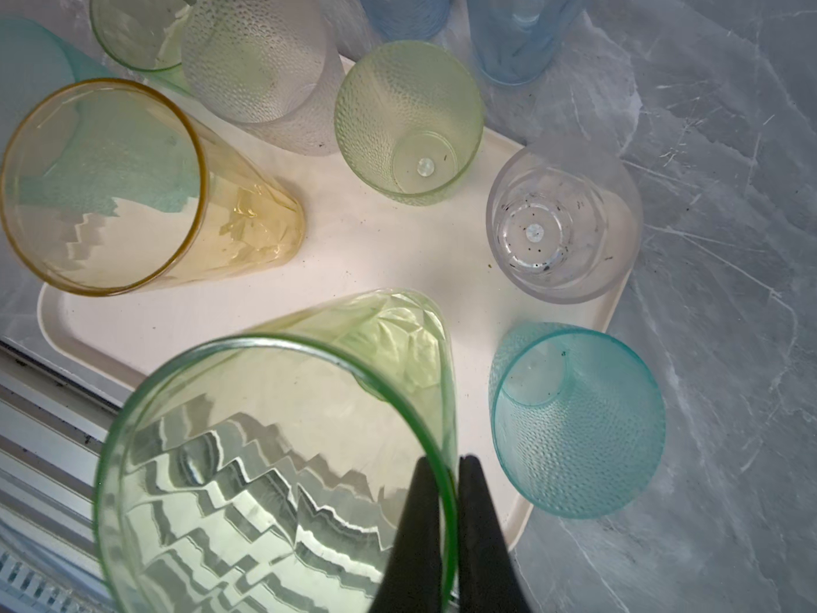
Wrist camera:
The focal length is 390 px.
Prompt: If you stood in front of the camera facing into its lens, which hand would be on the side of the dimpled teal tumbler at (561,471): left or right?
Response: Left.

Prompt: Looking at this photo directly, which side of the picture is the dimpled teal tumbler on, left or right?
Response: Right.

